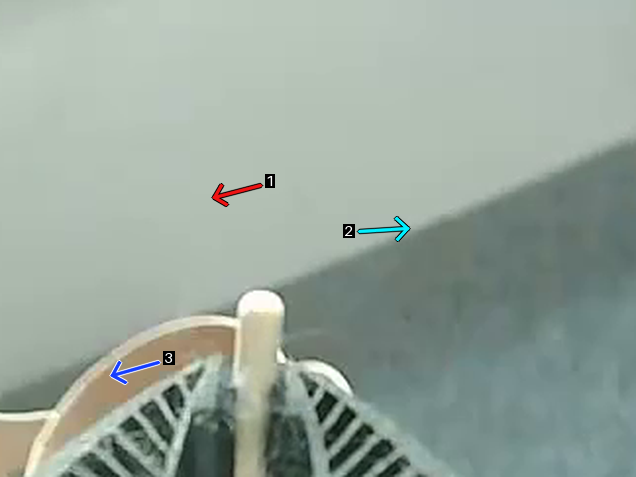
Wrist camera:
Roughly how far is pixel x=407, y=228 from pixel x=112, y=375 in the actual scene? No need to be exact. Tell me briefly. 301 mm or so.
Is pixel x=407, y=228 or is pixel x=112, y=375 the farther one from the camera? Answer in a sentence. It would be pixel x=407, y=228.
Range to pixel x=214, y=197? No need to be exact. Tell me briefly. Estimated at 516 mm.
